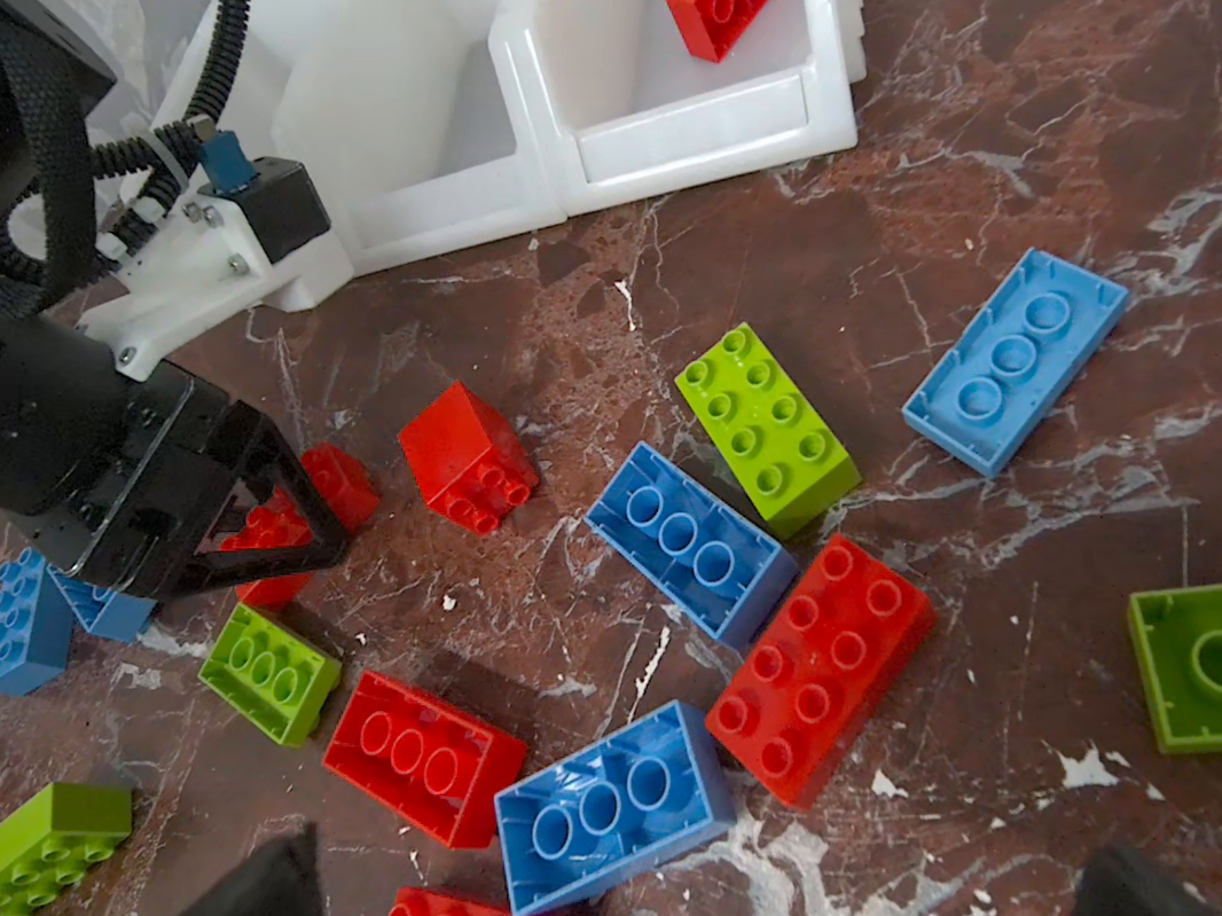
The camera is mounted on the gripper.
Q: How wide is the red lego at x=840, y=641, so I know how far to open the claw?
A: 1.3 in
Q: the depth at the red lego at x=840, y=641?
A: 8.2 in
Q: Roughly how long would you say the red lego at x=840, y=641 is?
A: 2.4 in
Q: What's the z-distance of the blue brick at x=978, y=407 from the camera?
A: 9.2 in
